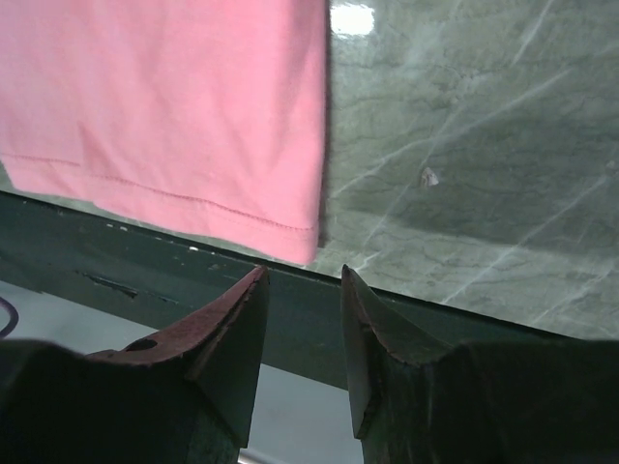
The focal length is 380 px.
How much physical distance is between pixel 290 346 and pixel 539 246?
173mm

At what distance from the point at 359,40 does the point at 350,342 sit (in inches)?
3.76

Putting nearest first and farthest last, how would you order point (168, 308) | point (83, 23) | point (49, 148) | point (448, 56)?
1. point (448, 56)
2. point (83, 23)
3. point (49, 148)
4. point (168, 308)

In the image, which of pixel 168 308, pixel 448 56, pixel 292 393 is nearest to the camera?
pixel 448 56

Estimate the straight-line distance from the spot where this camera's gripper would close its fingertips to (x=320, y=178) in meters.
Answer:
0.042

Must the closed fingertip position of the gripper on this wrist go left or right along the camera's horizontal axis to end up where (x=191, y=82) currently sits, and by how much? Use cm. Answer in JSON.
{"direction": "left", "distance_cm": 4.6}

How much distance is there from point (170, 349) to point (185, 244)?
170 mm

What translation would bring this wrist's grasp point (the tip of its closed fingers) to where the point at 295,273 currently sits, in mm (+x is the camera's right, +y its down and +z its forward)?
(-7, 6, 67)

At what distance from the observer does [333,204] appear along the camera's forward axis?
17.3 cm

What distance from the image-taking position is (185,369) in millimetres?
61

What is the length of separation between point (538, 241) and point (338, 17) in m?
0.112

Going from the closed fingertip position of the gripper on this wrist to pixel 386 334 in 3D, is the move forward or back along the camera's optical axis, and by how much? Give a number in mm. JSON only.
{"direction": "back", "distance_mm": 66}

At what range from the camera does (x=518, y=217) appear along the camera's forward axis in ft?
0.476

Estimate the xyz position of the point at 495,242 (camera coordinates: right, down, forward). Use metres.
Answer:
(0.074, 0.005, 0.156)

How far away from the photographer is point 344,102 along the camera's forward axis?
5.46 inches

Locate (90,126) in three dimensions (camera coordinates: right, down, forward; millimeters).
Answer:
(-115, -53, 192)

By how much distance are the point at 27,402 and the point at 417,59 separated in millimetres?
126

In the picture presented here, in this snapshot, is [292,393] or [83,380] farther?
[292,393]

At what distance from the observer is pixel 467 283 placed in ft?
0.579

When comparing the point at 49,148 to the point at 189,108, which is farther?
the point at 49,148

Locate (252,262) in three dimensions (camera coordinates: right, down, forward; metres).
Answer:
(-0.038, 0.019, 0.223)

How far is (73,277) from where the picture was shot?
310 mm

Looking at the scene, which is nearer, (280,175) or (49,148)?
(280,175)

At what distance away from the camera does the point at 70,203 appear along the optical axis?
0.249 metres

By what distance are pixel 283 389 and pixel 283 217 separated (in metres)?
0.203

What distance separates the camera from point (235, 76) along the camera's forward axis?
0.477 ft

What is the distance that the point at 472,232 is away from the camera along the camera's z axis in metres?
0.157
